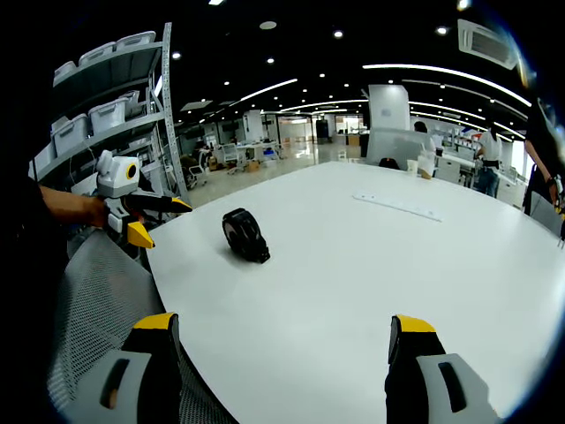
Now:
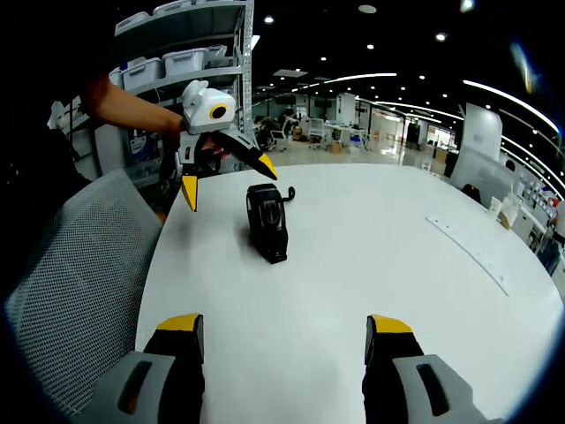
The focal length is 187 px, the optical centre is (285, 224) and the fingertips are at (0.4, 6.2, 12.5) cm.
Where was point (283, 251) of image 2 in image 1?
[266, 251]
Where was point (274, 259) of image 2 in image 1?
[262, 259]
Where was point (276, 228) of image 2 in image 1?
[255, 238]
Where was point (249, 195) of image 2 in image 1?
[227, 221]
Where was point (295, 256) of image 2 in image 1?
[275, 254]
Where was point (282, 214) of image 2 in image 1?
[256, 226]
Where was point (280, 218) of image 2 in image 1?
[256, 229]
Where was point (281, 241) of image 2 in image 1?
[262, 245]
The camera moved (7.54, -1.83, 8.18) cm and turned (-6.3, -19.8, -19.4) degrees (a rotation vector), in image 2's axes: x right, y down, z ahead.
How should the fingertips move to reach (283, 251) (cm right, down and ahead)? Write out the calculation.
In image 1: (266, 251)
Lens distortion: small
Without the rotation = (266, 251) rotated by (6.3, 19.8, 19.4) degrees = (326, 234)
Shift in x = 326 − 283 = 43 px
Pixels from centre = 326 − 285 = 41 px
Depth = (focal length × move right − pixels from centre × move ahead) / shift = (187 × 7.54 − 41 × 8.18) / 43 = (1409.98 − 335.38) / 43 = 1074.6 / 43 = 25.0 cm
Right of the camera = (x − centre x) × depth / focal length = (283 − 285) × 25.0 / 187 = -0.3 cm
Down from the camera = (y − centre y) × depth / focal length = (251 − 224) × 25.0 / 187 = 3.6 cm
Offset = (right, down, depth) − fingertips = (-0.3, 3.6, 25.0) − (0.4, 6.2, 12.5) = (-0.7, -2.6, 12.5) cm
Between the fingers? no
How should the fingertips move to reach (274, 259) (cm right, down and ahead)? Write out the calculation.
In image 1: (262, 259)
Lens distortion: small
Without the rotation = (262, 259) rotated by (6.3, 19.8, 19.4) degrees = (319, 240)
Shift in x = 319 − 274 = 45 px
Pixels from centre = 319 − 285 = 34 px
Depth = (focal length × move right − pixels from centre × move ahead) / shift = (187 × 7.54 − 34 × 8.18) / 45 = (1409.98 − 278.12) / 45 = 1131.86 / 45 = 25.2 cm
Right of the camera = (x − centre x) × depth / focal length = (274 − 285) × 25.2 / 187 = -1.5 cm
Down from the camera = (y − centre y) × depth / focal length = (259 − 224) × 25.2 / 187 = 4.7 cm
Offset = (right, down, depth) − fingertips = (-1.5, 4.7, 25.2) − (0.4, 6.2, 12.5) = (-1.9, -1.5, 12.7) cm
Between the fingers? no
